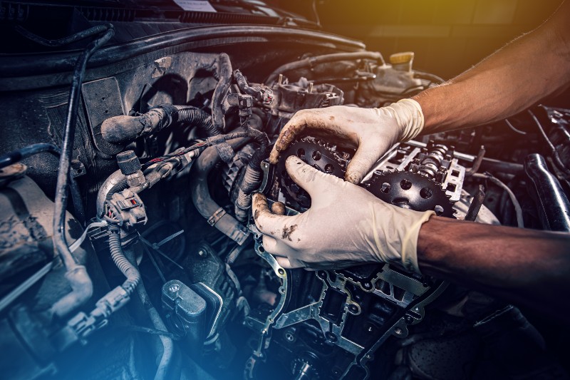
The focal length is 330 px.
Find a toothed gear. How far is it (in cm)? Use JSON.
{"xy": [410, 192], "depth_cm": 40.2}
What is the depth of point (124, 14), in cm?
51.5
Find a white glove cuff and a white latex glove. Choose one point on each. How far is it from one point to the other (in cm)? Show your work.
White glove cuff: pixel (413, 242), depth ≈ 35.1 cm
White latex glove: pixel (338, 226), depth ≈ 39.2 cm
Offset across the image ≈ 7.4 cm
Depth offset = 39.2 - 35.1 = 4.1 cm
Distance = √(offset across the image² + depth offset²) = √(7.4² + 4.1²) = 8.5 cm
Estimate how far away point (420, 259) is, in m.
0.35
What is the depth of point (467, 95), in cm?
54.1
